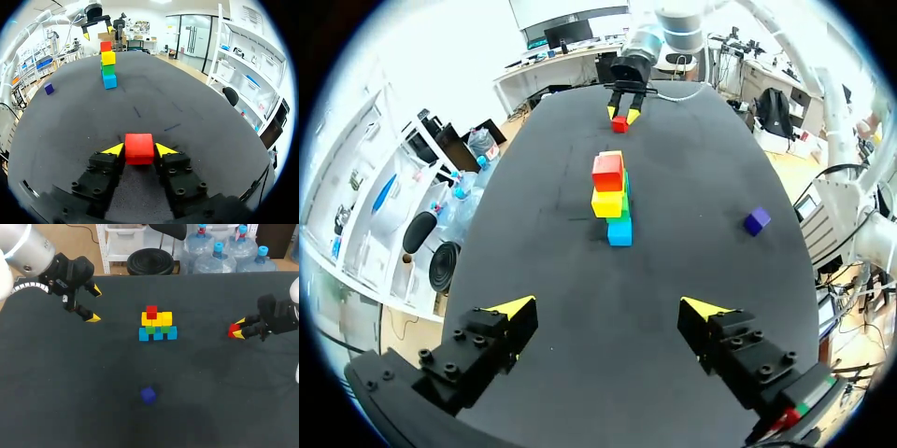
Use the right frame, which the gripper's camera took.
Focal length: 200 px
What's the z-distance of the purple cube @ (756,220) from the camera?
0.234m.
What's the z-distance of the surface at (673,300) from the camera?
0.233m.
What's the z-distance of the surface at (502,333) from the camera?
0.063m.
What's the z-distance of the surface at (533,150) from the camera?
0.452m.
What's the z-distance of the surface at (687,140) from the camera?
0.382m.
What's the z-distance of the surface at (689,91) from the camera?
0.523m.
